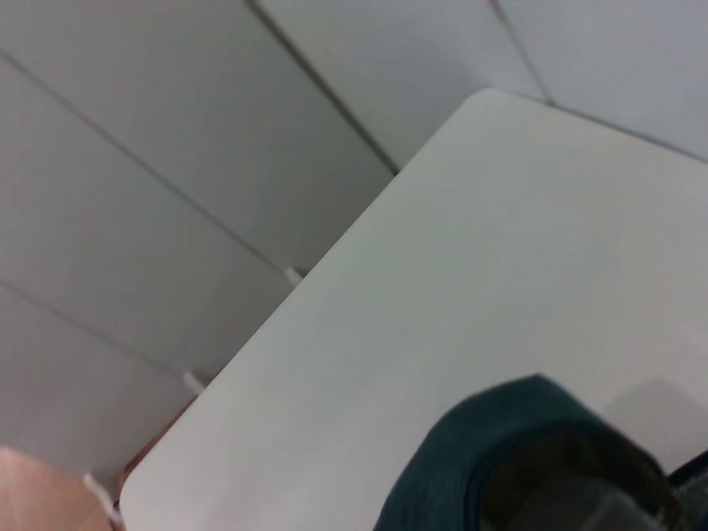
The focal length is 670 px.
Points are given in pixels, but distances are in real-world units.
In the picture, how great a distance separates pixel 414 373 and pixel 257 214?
1.030 metres

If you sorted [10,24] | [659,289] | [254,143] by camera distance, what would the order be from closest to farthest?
[659,289]
[10,24]
[254,143]

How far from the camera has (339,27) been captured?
0.974 meters

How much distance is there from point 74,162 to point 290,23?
509 millimetres

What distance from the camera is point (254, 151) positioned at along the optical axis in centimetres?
147.3

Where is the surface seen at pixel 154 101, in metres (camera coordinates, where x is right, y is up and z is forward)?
(-0.412, 0.333, 1.340)

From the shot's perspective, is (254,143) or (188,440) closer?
(188,440)

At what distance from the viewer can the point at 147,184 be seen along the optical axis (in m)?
1.421

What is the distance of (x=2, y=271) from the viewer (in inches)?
54.82

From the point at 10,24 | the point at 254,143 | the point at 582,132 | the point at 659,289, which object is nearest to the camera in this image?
the point at 659,289

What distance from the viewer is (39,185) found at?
1.335 metres

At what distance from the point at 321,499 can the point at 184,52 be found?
1008mm

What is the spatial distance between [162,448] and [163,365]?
3.192 feet

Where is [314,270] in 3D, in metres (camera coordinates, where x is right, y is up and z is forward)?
(-0.053, -0.002, 0.753)

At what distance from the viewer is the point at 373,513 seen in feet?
1.777

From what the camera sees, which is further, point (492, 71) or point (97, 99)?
point (97, 99)

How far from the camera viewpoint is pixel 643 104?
0.523 metres

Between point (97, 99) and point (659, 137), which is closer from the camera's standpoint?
point (659, 137)

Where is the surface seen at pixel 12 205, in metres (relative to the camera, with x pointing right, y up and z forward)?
(-0.688, 0.125, 1.333)

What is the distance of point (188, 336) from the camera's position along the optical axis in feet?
5.432

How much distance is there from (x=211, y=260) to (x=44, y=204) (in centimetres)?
37.3

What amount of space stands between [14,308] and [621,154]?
1303 mm

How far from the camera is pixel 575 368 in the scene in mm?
505
